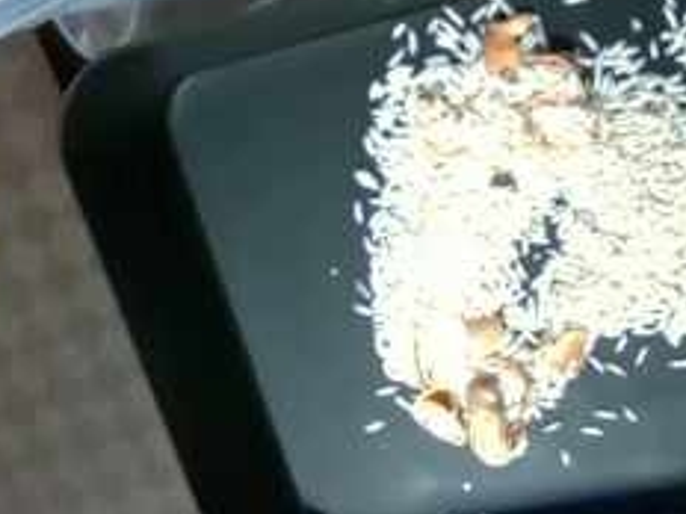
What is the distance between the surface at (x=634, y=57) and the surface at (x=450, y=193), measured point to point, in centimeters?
About 6.3 centimeters, straight-line.

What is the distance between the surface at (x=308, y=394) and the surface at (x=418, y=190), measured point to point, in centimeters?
About 7.6 centimeters, straight-line.

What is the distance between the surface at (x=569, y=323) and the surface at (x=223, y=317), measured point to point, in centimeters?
About 10.5 centimeters, straight-line.

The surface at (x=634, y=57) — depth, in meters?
I'd say 0.248 meters.

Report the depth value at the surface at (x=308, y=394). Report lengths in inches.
The camera is 12.0 inches from the surface at (x=308, y=394).

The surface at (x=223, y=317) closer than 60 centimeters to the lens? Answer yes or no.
yes

